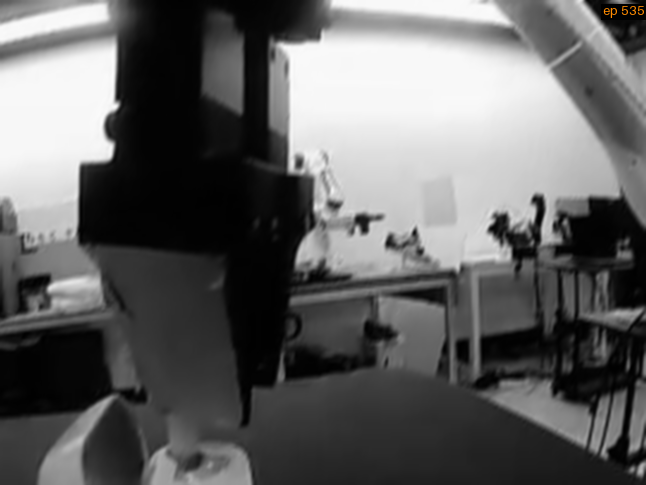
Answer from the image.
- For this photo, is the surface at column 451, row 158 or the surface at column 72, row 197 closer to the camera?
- the surface at column 72, row 197
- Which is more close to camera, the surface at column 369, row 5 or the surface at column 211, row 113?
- the surface at column 211, row 113
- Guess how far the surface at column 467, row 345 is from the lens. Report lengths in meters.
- approximately 3.22 meters
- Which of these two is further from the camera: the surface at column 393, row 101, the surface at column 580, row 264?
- the surface at column 393, row 101
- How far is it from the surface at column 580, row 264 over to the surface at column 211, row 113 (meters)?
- approximately 2.68 meters
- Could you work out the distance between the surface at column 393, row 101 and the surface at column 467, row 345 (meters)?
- approximately 1.66 meters
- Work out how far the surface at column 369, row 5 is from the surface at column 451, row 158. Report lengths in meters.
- approximately 1.13 meters
